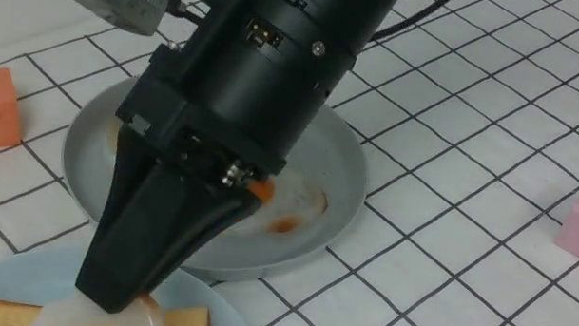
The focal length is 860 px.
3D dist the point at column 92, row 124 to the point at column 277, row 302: 18.1 centimeters
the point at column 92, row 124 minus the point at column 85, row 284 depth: 21.4 centimeters
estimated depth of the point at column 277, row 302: 49.9 centimeters
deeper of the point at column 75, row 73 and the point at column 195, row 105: The point at column 75, row 73
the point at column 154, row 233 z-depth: 34.8 centimeters
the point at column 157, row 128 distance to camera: 33.5 centimeters
